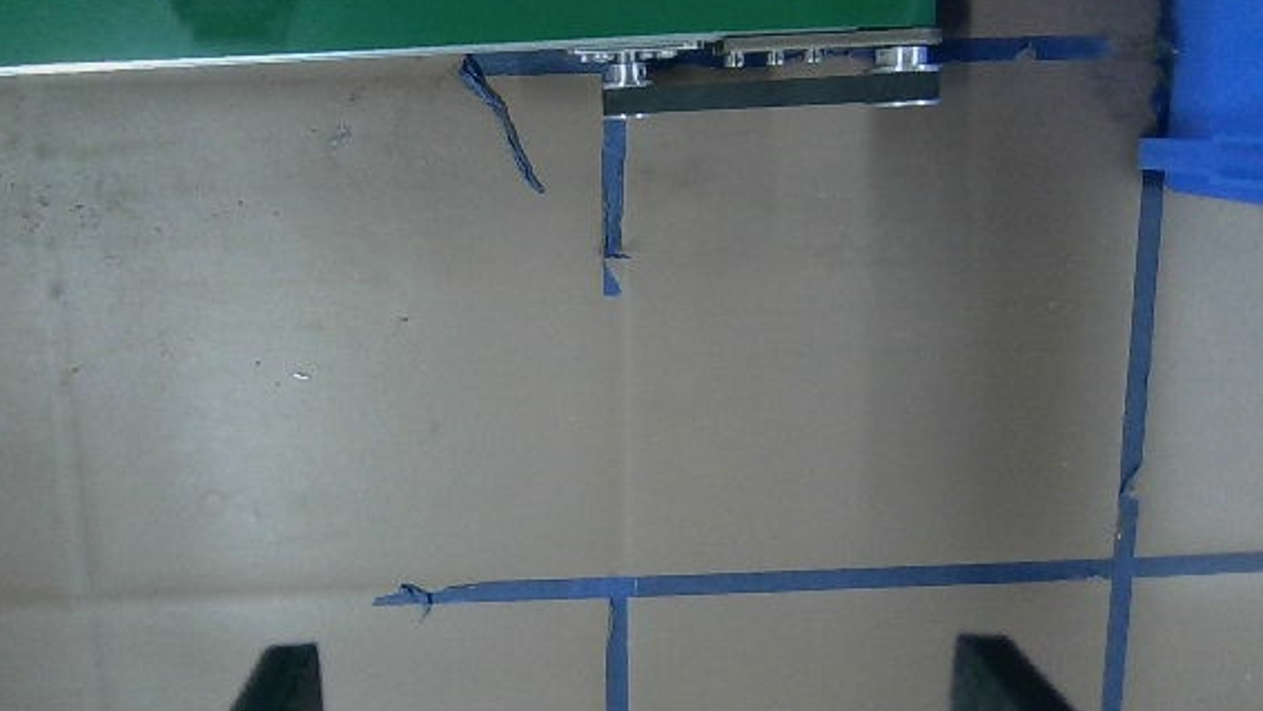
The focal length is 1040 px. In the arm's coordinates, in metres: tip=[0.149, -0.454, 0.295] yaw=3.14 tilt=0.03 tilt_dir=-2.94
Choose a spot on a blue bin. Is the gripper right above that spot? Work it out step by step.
Blue bin: at (1210, 154)
Where the gripper would land: (565, 348)
Gap right in the picture ≈ 0.252 m
Gap up in the picture ≈ 0.077 m
Picture right, in the arm's axes = (cos(yaw), sin(yaw)) = (cos(3.14), sin(3.14)) = (-1.000, 0.002)
Picture up, in the arm's axes = (-sin(yaw), cos(yaw)) = (-0.002, -1.000)
Move = gap right × picture right + gap up × picture up = 0.252 × (-1.000, 0.002) + 0.077 × (-0.002, -1.000) = (-0.252, -0.076) m
New position = tip + move = (0.149, -0.454) + (-0.252, -0.076) = (-0.103, -0.530) m
Length of the move = √((-0.252)² + (-0.076)²) = 0.263 m
Lined up (within 0.02 m)? 0.263 ≥ 0.02, so no
